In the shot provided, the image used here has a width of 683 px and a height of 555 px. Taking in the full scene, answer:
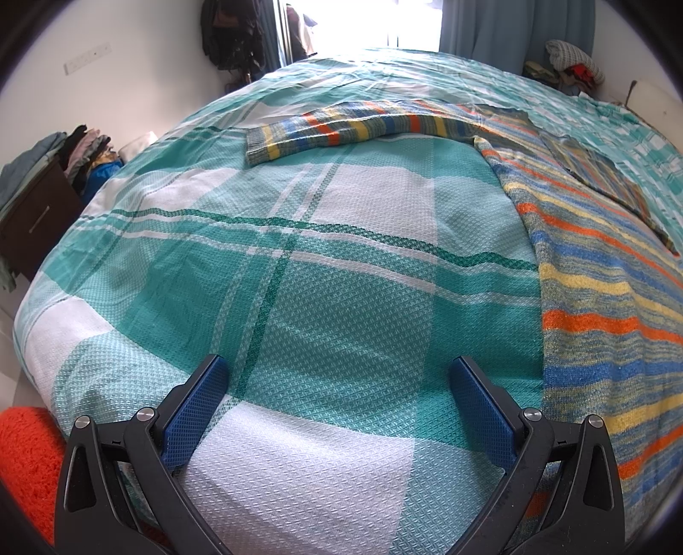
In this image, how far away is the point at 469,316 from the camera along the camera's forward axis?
4.21 inches

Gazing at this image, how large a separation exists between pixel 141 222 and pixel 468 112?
1.363ft

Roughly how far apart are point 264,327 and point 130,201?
235 millimetres

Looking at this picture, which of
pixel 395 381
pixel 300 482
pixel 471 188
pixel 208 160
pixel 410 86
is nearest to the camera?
pixel 300 482

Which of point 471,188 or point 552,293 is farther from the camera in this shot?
point 471,188

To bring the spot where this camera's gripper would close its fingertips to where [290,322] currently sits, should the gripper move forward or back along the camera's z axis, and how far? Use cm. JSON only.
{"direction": "back", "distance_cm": 2.1}

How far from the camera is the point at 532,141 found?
24.3cm

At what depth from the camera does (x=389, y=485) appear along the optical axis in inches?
2.57

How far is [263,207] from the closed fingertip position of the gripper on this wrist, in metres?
0.102

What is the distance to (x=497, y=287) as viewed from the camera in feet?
0.357

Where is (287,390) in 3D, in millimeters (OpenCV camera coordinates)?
(-20, 42, 96)

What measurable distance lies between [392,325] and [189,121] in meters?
0.484

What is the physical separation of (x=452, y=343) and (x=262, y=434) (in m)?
0.084

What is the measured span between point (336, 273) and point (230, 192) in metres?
0.120

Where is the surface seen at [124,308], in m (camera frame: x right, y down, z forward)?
(-0.137, 0.016, 0.127)

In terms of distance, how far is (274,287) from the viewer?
11.9 cm

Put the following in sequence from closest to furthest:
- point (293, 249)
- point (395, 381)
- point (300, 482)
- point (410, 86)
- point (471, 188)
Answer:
1. point (300, 482)
2. point (395, 381)
3. point (293, 249)
4. point (471, 188)
5. point (410, 86)

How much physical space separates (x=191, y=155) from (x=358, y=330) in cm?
29.4

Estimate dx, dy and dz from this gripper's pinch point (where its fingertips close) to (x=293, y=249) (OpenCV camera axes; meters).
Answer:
(-0.023, -0.052, 0.002)

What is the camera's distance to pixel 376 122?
0.733 feet

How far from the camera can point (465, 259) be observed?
0.393 feet

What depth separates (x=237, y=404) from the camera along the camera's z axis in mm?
94

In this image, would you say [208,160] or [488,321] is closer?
[488,321]

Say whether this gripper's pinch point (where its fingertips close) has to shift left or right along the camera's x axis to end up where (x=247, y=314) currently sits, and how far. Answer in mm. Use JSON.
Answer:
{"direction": "left", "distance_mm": 41}

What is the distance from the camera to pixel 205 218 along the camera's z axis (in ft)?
0.529

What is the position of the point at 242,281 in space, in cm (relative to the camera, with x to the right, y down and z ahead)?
(-4.7, -0.1, 12.4)

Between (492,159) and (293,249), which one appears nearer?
(293,249)
